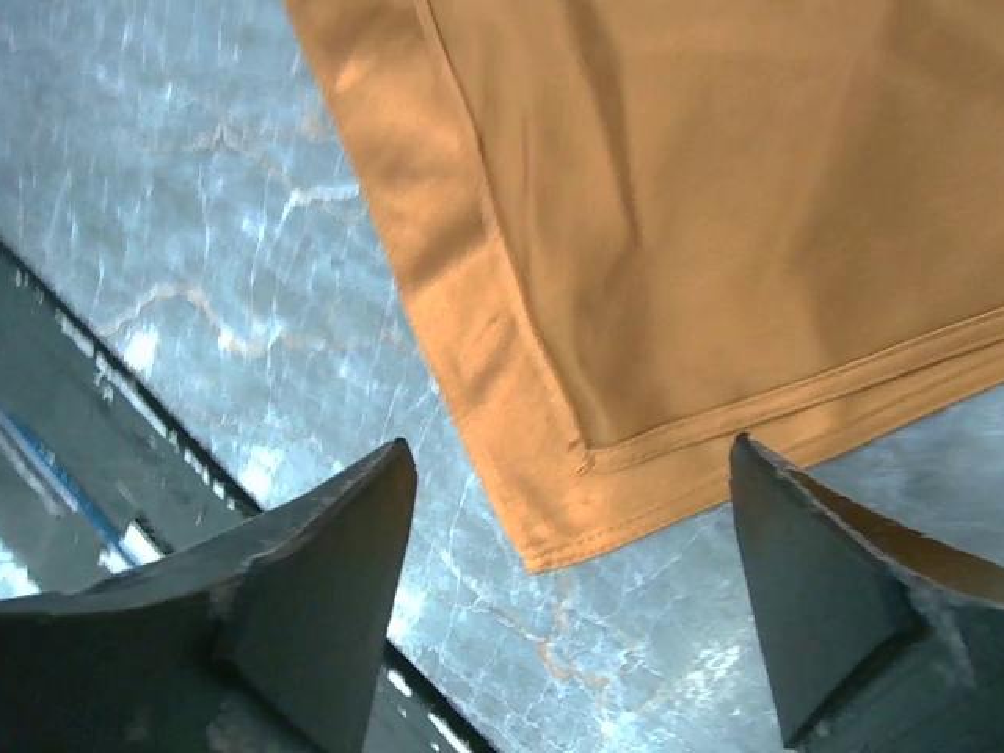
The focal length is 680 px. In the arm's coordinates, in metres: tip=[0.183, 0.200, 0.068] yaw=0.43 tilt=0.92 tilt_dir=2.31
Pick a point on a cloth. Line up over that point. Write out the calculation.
Cloth: at (764, 218)
Where the gripper would land: (646, 429)
Error right in the picture ≈ 0.034 m
Error up in the picture ≈ 0.060 m
Picture right, in the arm's axes = (cos(yaw), sin(yaw)) = (cos(0.43), sin(0.43)) = (0.909, 0.417)
Picture up, in the arm's axes = (-sin(yaw), cos(yaw)) = (-0.417, 0.909)
Move = error right · picture right + error up · picture up = 0.034 · (0.909, 0.417) + 0.060 · (-0.417, 0.909) = (0.006, 0.069) m
New position = tip + move = (0.183, 0.200) + (0.006, 0.069) = (0.189, 0.269) m
Distance to move = √(0.006² + 0.069²) = 0.069 m
Lined up before moving (within 0.02 m)? 0.069 ≥ 0.02, so no
